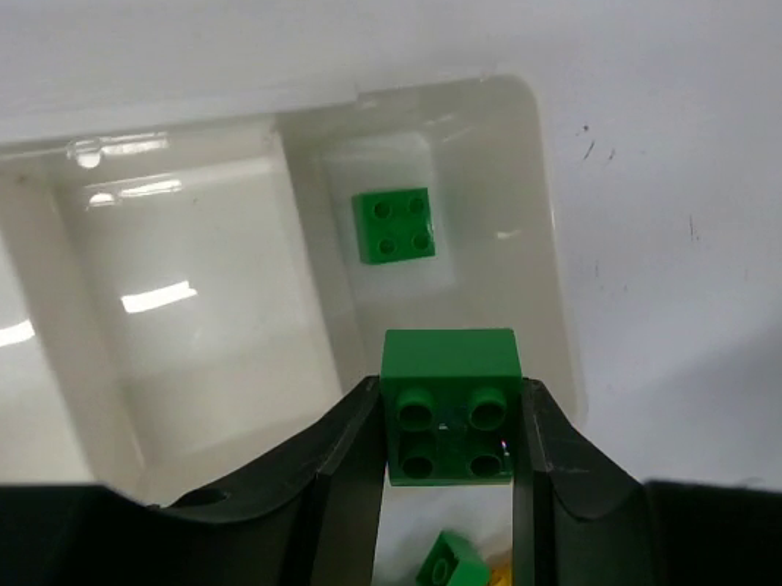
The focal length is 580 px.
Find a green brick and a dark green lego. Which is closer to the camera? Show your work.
Green brick: pixel (454, 573), depth ≈ 29.2 cm
Dark green lego: pixel (393, 220), depth ≈ 25.8 cm
Depths: 25.8 < 29.2
Closer to the camera: dark green lego
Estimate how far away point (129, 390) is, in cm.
24.5
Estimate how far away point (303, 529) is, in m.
0.080
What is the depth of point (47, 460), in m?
0.240
